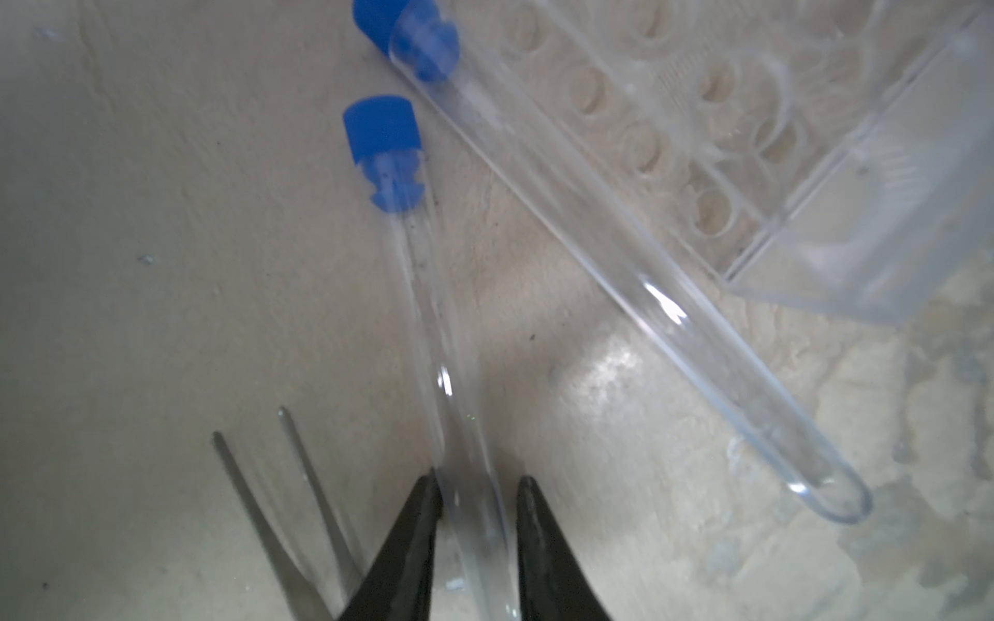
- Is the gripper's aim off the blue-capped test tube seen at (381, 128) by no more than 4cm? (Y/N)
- N
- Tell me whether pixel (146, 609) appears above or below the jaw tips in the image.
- below
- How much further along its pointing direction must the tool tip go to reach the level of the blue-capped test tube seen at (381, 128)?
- 21mm
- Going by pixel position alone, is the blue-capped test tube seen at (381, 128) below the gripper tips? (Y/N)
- N
